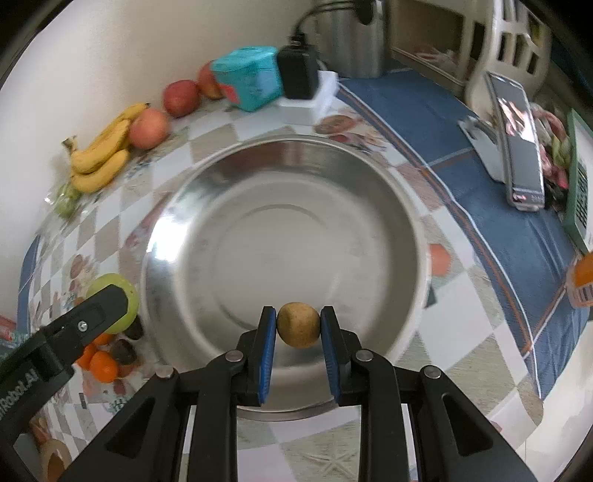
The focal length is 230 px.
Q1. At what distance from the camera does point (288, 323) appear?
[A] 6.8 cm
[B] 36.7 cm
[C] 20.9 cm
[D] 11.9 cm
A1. D

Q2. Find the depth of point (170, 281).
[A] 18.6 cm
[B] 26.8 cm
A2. A

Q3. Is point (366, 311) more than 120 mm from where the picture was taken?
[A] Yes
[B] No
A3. A

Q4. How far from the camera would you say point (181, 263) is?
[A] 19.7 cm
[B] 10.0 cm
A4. A

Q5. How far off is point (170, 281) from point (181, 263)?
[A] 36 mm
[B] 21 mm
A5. B

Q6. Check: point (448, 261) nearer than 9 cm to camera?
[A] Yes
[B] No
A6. B

